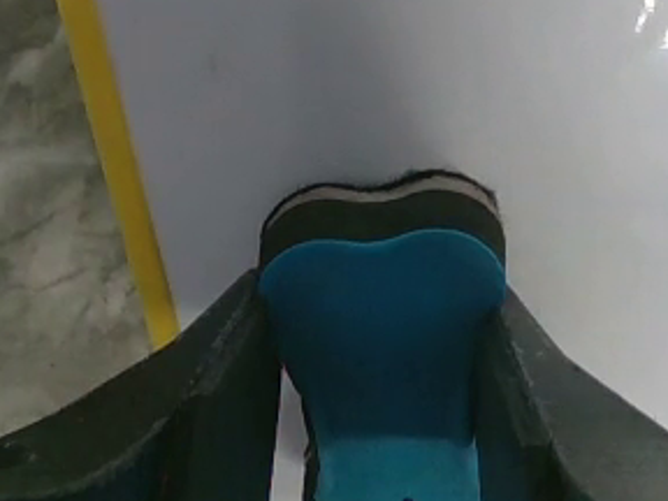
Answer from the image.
Give me the range from the camera to point (219, 70). Roughly is fine.
17 centimetres
What depth does the camera see point (662, 346) at? Roughly is fine.
22 centimetres
Tell me the distance from the camera to point (228, 414). Roughly is fine.
10 centimetres
Work out how far point (107, 186) is from the camera's viewpoint. Roughly is fine.
18 centimetres
What is the distance between the camera and point (256, 420)? Roughly is fine.
12 centimetres
